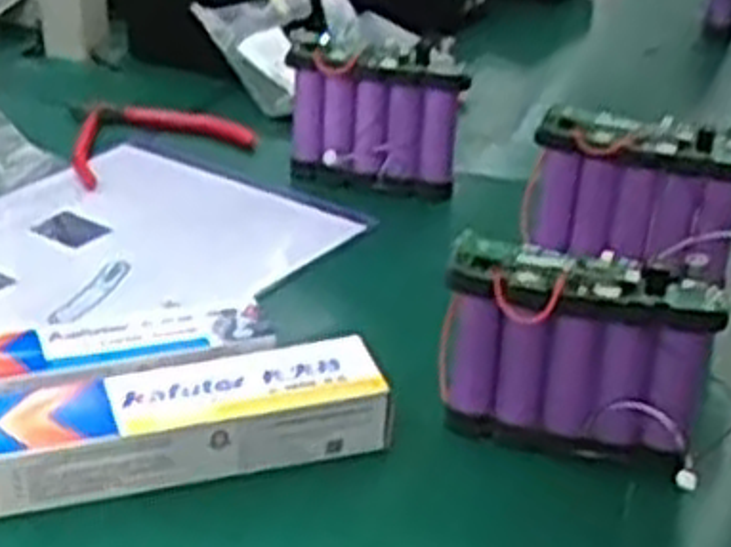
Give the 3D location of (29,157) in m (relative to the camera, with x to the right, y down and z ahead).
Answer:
(-0.218, -0.076, 0.831)

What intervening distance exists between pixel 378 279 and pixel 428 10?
472 mm

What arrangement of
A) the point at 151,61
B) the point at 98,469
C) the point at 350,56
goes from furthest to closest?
the point at 151,61 > the point at 350,56 > the point at 98,469

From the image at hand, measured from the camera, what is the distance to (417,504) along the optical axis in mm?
546

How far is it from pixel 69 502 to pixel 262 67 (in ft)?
1.49

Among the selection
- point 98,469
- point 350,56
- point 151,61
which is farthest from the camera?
point 151,61

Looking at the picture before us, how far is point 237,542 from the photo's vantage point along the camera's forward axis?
51.8cm

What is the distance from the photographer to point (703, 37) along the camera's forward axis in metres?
1.11

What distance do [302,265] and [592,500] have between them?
305 millimetres

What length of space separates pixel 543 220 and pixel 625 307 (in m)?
0.20

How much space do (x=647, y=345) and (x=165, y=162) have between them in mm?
400

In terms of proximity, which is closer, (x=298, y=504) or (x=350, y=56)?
(x=298, y=504)

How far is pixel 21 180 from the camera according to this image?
818 millimetres

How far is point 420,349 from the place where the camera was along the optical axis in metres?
0.78

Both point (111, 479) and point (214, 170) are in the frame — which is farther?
point (214, 170)

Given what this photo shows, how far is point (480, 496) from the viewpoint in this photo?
1.814 ft

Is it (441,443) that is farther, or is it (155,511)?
(441,443)

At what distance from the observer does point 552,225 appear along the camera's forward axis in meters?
0.74

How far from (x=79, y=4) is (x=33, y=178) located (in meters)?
0.24

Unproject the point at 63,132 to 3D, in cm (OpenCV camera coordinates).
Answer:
(-21.4, -10.0, 90.9)

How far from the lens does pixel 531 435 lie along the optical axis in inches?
22.75

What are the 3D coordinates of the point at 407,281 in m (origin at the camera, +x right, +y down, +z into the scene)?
(0.025, 0.005, 0.783)

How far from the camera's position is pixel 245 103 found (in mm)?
948
